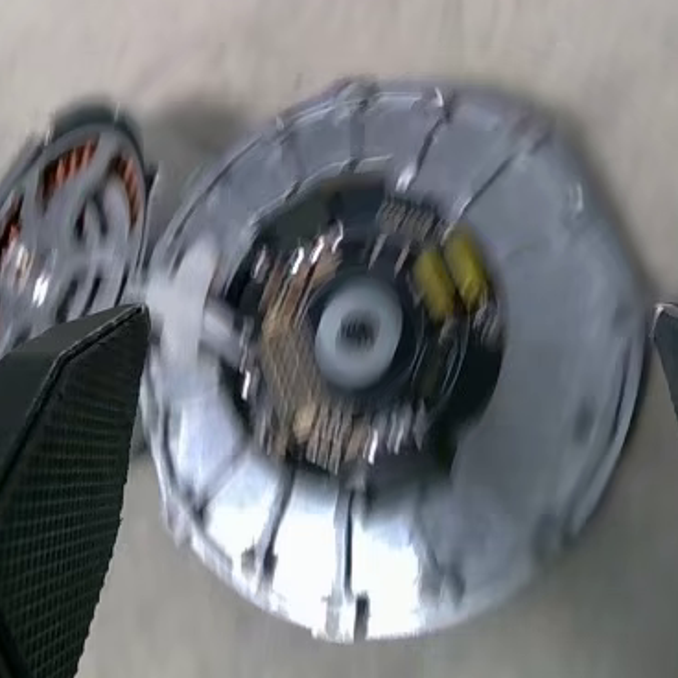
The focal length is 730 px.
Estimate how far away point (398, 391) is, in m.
0.119
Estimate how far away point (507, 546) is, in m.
0.104
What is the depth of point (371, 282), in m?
0.125
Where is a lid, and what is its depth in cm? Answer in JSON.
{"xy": [385, 341], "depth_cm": 12.2}
